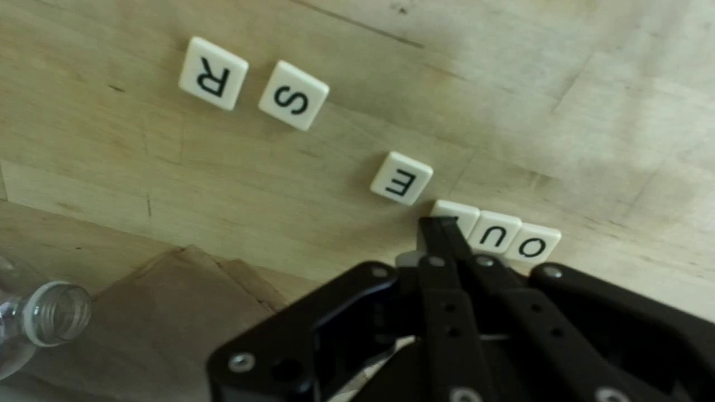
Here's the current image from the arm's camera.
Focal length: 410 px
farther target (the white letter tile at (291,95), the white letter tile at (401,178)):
The white letter tile at (401,178).
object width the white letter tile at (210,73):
0.7 in.
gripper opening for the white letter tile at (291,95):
0.7 in.
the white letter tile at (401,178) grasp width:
0.8 in.
